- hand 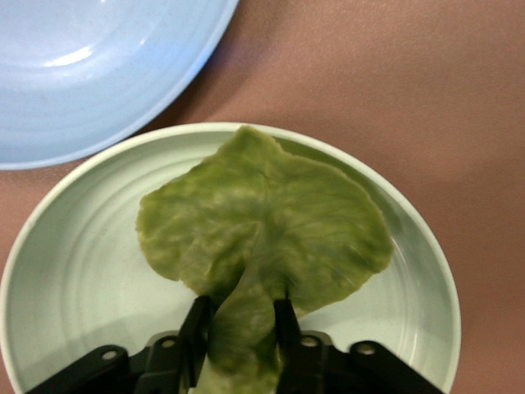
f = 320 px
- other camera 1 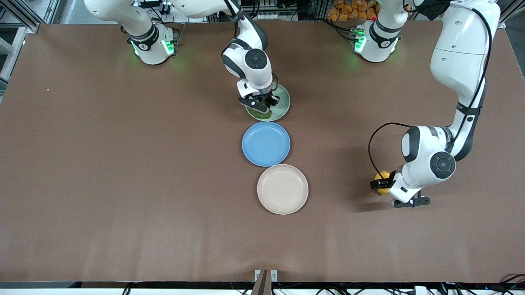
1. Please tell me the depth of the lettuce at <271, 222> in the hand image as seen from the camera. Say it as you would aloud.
twelve centimetres
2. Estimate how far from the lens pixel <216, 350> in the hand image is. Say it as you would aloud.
thirteen centimetres
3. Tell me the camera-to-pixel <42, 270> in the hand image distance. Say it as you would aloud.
thirteen centimetres
